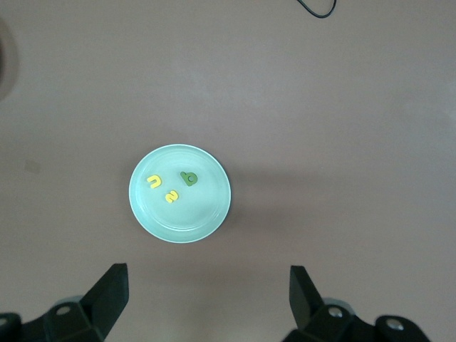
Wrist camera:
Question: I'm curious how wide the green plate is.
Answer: 20.0 centimetres.

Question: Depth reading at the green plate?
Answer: 55.8 centimetres.

